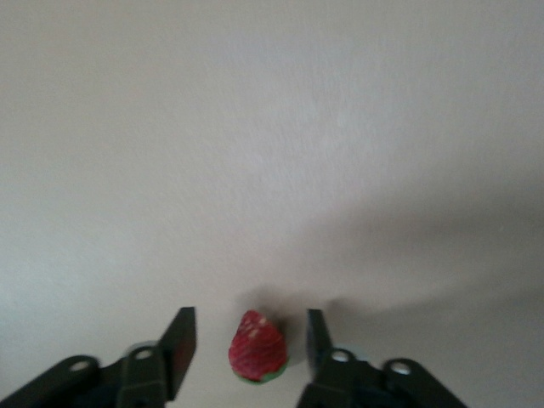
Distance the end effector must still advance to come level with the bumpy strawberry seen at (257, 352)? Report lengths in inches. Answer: 0.3 in
